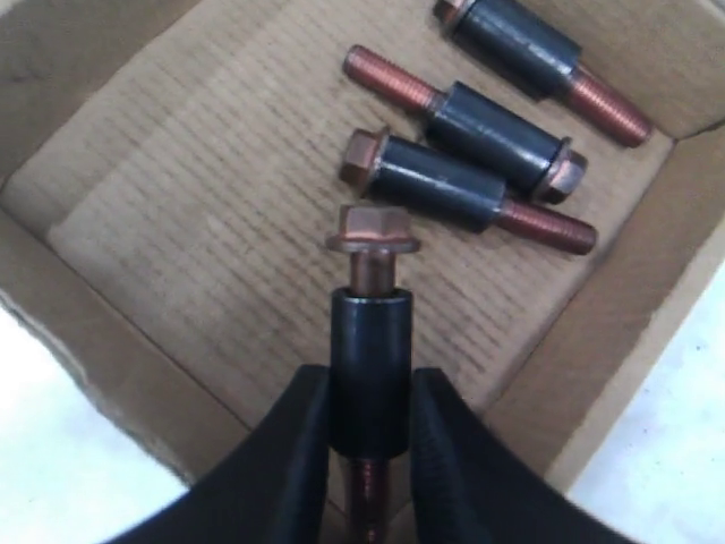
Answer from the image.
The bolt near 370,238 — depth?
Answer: It's about 11.0 cm away.
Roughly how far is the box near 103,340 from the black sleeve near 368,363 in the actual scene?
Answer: Best guess: 6.1 cm.
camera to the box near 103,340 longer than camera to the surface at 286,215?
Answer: Nope
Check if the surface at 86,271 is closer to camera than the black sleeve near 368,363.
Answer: Nope
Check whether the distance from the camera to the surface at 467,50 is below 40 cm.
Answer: Yep
